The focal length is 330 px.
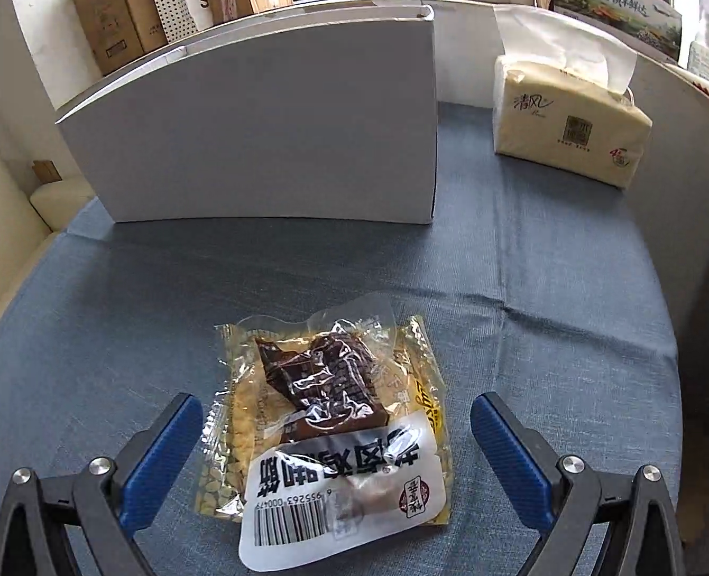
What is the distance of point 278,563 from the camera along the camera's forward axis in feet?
0.22

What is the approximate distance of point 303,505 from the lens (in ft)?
0.26

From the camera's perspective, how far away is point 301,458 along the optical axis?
89mm

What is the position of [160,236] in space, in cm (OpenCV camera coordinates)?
(-15.0, -4.2, 21.8)

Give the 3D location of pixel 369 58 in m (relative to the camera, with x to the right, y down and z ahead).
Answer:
(0.008, -0.102, 0.118)

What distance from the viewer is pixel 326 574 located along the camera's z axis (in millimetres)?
86

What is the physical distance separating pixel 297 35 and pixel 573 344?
19.5cm

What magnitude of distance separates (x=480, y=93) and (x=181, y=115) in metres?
0.32

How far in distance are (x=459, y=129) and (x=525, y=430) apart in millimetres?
280

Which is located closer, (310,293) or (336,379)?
(336,379)

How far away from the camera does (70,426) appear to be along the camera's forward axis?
4.93 inches

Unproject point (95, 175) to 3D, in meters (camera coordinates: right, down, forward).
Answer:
(-0.216, -0.099, 0.198)

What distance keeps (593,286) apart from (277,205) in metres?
0.20

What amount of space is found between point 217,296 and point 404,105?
0.467ft

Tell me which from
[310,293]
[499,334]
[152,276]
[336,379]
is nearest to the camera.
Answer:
[336,379]

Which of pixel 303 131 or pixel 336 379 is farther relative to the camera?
pixel 303 131

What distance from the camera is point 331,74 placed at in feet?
0.42

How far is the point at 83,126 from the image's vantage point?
0.511 feet

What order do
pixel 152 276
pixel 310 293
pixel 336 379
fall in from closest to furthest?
1. pixel 336 379
2. pixel 310 293
3. pixel 152 276

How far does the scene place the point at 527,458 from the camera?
2.72 inches

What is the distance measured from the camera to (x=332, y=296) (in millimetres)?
166

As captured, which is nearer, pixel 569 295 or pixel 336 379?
pixel 336 379

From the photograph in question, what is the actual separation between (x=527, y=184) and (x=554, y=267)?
85mm
